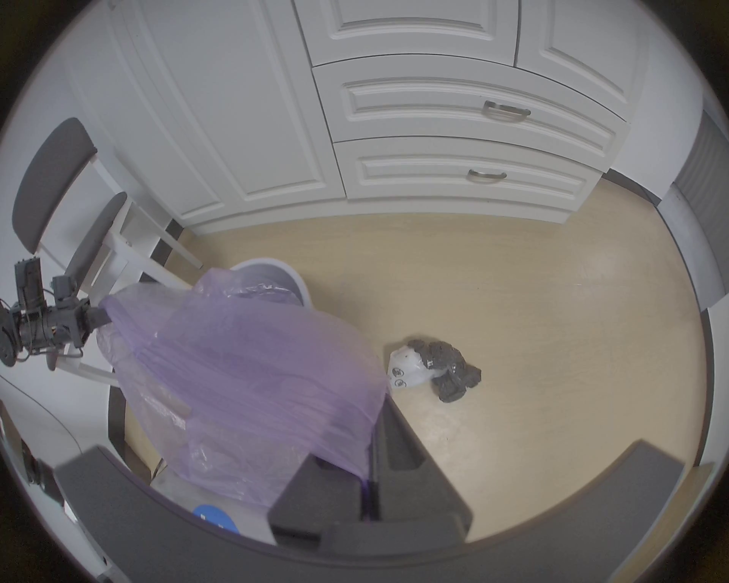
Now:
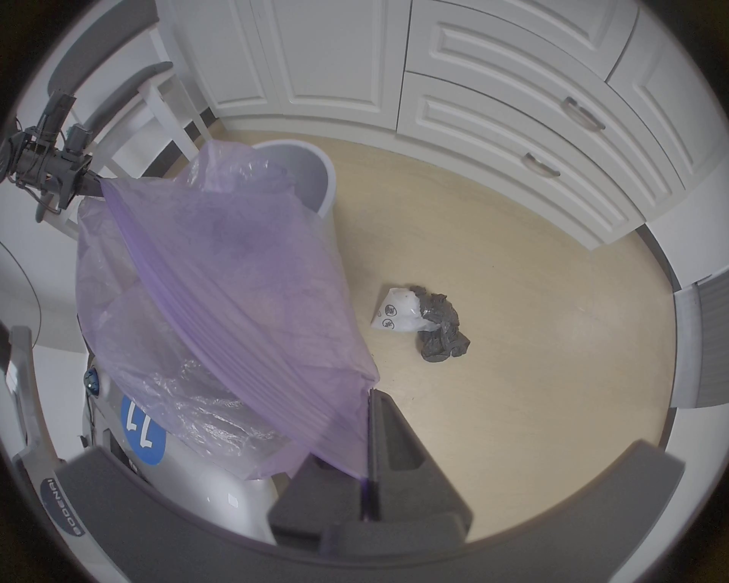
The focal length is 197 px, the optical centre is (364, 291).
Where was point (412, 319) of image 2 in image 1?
[420, 373]
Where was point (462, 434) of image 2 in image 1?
[505, 451]
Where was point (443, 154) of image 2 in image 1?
[395, 201]
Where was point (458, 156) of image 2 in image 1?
[409, 198]
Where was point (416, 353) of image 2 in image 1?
[435, 398]
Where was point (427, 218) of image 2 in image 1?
[402, 268]
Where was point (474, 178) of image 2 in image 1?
[431, 210]
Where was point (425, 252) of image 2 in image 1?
[411, 301]
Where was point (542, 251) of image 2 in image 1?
[518, 249]
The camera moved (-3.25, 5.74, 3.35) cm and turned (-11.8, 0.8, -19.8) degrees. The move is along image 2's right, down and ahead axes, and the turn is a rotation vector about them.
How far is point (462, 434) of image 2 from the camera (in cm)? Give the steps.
In image 1: (505, 451)
Lens distortion: too large to triangulate
Depth by eye: about 34.4 cm
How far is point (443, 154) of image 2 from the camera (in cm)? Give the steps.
In image 1: (395, 201)
Lens distortion: too large to triangulate
Depth by eye: about 48.2 cm
